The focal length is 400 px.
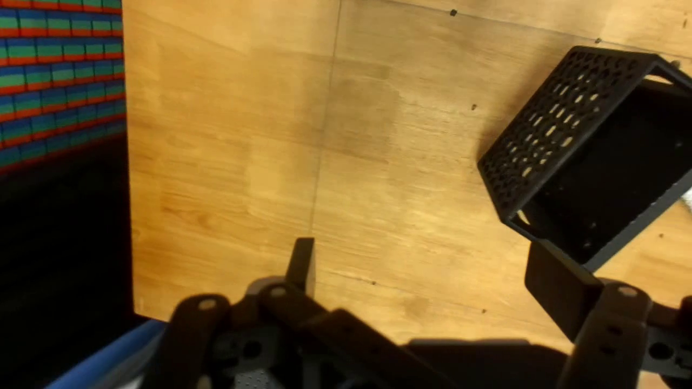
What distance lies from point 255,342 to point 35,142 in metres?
0.747

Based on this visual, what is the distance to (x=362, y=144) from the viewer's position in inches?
16.41

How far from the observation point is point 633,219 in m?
0.266

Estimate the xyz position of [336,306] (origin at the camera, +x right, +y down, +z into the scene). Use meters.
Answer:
(-0.014, 0.140, 0.506)

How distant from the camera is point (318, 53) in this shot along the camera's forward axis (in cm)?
38.7

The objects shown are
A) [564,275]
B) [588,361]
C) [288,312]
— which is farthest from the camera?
[564,275]

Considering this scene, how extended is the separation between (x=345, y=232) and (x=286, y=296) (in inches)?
13.81

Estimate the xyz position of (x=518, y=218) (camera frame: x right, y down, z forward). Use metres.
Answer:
(0.127, 0.016, 0.294)

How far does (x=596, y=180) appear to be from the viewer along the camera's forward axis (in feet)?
1.059

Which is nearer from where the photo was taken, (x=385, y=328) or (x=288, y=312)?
(x=288, y=312)

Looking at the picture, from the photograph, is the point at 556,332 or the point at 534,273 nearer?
the point at 534,273

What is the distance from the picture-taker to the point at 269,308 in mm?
107

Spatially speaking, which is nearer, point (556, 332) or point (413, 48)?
point (413, 48)

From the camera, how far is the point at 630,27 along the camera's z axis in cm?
34.0

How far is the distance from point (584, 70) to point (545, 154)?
79mm

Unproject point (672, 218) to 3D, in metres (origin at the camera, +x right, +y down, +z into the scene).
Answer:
(0.325, 0.022, 0.397)

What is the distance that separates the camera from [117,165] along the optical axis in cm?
72.7

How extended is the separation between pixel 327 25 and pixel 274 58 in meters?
0.063

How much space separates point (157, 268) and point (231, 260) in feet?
0.359

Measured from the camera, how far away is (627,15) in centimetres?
33.7

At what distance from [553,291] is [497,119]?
0.913ft

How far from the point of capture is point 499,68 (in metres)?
0.368

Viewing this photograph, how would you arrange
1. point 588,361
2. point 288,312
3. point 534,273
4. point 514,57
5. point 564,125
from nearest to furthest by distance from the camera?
point 588,361 → point 288,312 → point 534,273 → point 564,125 → point 514,57
